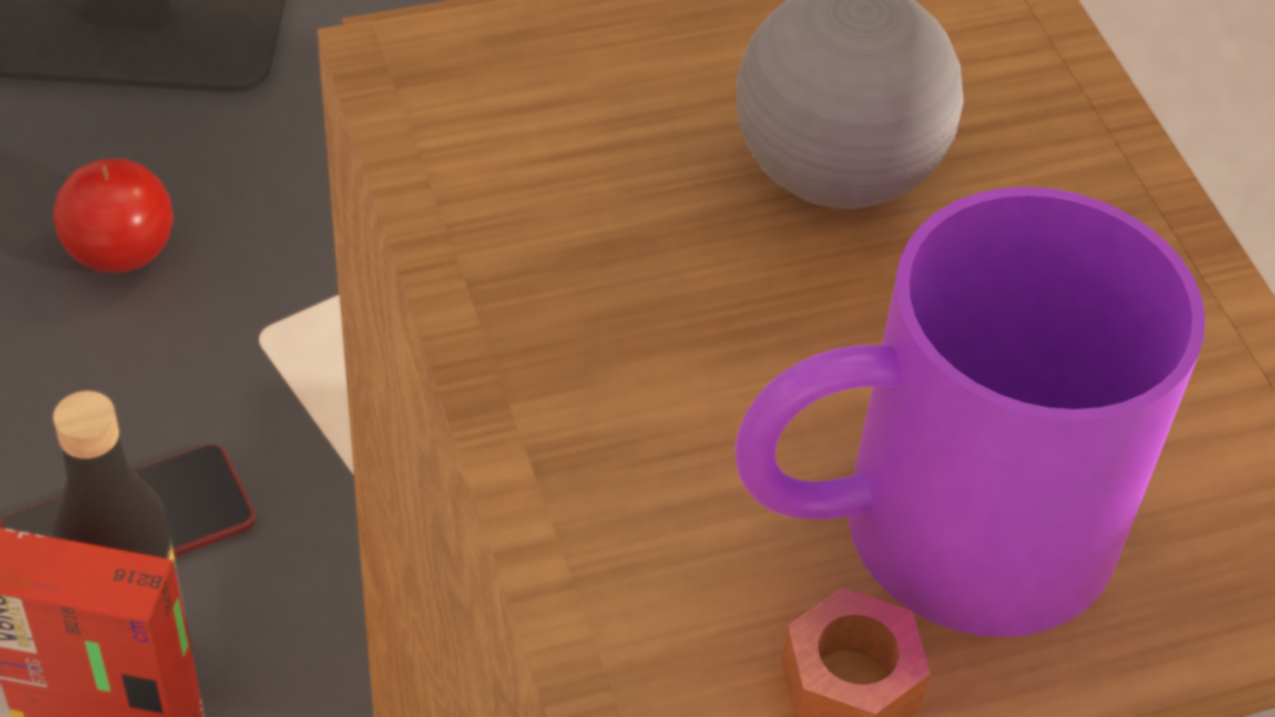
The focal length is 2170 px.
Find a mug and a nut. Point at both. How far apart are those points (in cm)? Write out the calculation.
Mug: pixel (975, 459), depth: about 51.1 cm
Nut: pixel (862, 635), depth: about 55.0 cm
Gap across the image: about 5.2 cm
Depth gap = 55.0 - 51.1 = 3.9 cm
Total distance = sqrt(gap across the image^2 + depth gap^2) = sqrt(5.2^2 + 3.9^2) = 6.5 cm
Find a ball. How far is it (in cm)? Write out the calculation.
Position in the image: (849, 98)
Edges: (736, 104), (962, 104)
Apparent span = 962 - 736 = 226 px
Actual span: about 6.5 cm
Depth = focal length * actual span / apparent span = 2170 * 6.5 / 226 = 62.4 cm
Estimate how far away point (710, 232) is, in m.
0.648
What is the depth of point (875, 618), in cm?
54.3
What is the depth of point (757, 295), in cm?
63.3
